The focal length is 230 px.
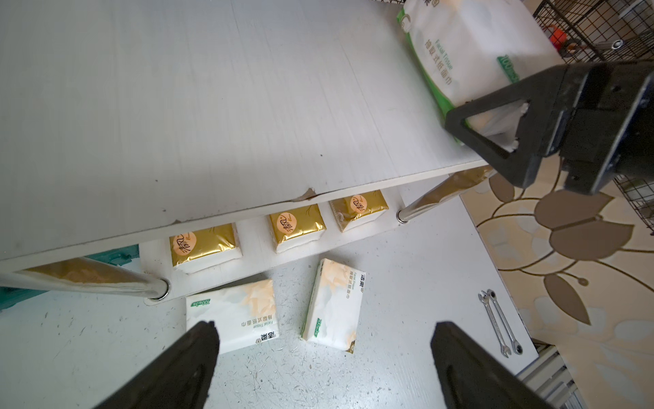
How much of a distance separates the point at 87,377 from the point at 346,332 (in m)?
0.388

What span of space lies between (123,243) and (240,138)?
8.1 cm

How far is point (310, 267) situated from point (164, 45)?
399 mm

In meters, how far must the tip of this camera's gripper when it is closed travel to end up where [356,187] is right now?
0.091

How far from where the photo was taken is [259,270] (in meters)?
0.384

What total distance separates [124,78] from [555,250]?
2.621 feet

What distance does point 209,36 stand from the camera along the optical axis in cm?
16.8

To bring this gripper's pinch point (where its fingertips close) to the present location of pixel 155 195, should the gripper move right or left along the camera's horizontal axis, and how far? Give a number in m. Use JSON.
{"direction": "left", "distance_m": 0.090}

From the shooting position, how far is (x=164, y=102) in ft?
0.459

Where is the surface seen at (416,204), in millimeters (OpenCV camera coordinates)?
(176, 1, 445)

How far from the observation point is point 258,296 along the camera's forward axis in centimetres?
37.8

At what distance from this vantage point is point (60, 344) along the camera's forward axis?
0.334 metres

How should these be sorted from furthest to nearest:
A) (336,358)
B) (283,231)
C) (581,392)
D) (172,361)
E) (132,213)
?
1. (581,392)
2. (336,358)
3. (283,231)
4. (132,213)
5. (172,361)

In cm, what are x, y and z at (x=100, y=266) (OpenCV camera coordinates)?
(-20.7, 5.3, 20.9)

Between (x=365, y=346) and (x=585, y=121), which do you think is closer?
(x=585, y=121)

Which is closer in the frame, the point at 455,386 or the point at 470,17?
the point at 455,386

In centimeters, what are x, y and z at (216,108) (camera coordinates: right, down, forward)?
(-7.1, -5.8, 14.8)

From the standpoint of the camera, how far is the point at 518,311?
2.070 feet

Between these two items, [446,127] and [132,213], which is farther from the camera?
[446,127]

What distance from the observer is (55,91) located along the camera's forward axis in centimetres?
12.4

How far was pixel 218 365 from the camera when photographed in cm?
37.5

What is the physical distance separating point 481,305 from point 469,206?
28.5cm

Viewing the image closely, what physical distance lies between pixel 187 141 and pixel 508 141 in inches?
9.20

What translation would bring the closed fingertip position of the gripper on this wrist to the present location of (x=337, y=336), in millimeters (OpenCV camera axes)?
(19, 162, 294)

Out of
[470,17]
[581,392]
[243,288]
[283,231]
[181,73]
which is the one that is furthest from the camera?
[581,392]

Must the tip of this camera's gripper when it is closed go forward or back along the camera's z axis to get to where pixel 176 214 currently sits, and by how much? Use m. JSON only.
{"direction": "forward", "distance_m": 0.024}

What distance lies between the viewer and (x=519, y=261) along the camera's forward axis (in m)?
0.612
